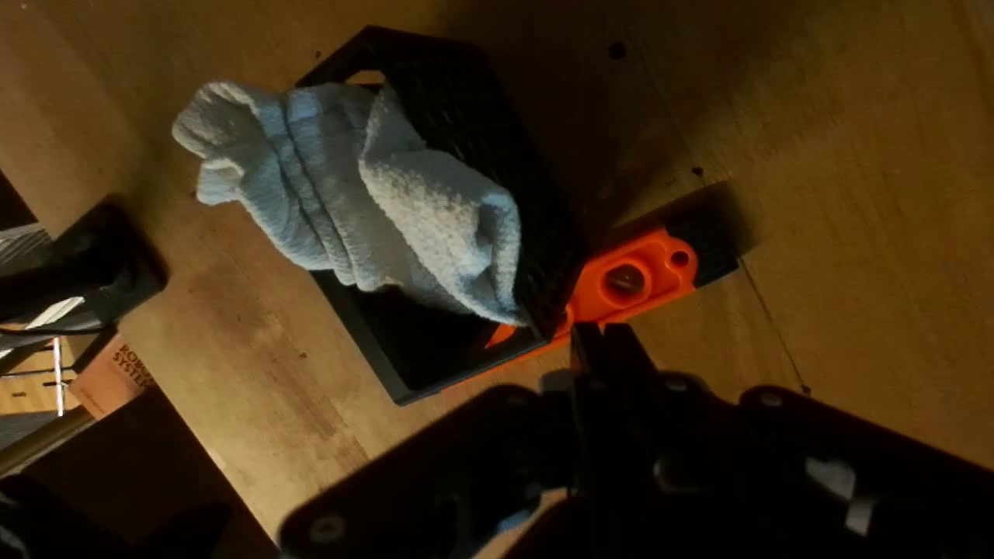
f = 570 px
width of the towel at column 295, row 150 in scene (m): 0.07
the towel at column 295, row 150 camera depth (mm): 212
